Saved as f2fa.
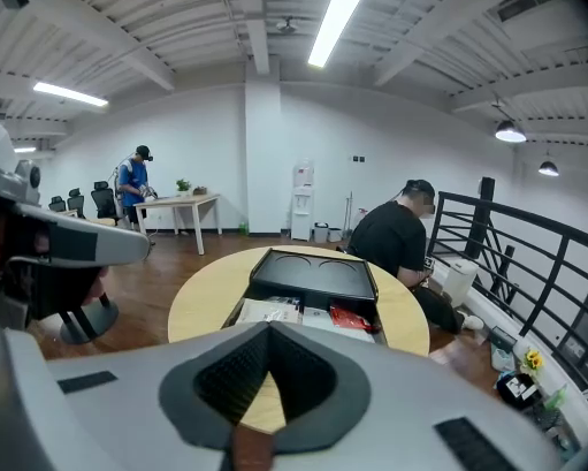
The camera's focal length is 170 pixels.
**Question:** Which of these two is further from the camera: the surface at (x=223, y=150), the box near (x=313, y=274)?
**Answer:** That's the surface at (x=223, y=150).

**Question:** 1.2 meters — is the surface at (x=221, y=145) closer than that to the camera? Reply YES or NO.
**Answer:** NO

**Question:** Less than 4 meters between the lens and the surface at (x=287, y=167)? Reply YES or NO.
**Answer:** YES

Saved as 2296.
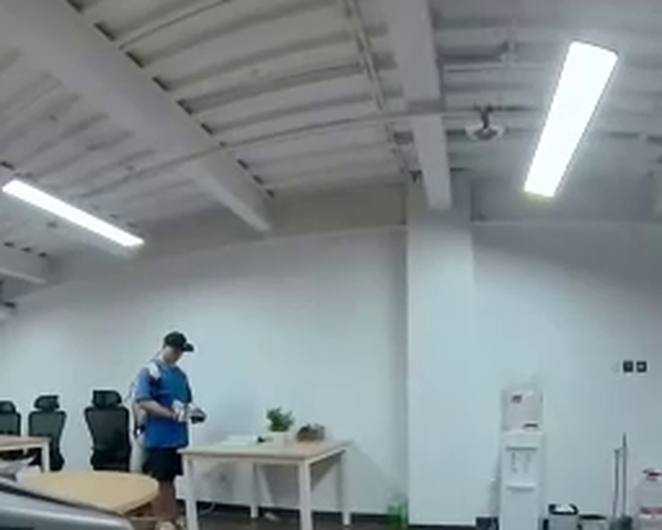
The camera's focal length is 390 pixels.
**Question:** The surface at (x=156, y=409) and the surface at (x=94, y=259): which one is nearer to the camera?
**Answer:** That would be the surface at (x=156, y=409).

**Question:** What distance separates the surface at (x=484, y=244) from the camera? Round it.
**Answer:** I'd say 3.2 meters.

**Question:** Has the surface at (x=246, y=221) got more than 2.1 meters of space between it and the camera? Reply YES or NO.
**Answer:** YES

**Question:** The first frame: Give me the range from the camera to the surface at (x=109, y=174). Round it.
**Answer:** Somewhere near 2.3 meters.

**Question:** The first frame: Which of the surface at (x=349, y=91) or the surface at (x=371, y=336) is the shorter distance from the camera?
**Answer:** That would be the surface at (x=371, y=336).

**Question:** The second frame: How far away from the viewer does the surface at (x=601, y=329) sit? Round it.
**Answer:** Its depth is about 2.6 meters.

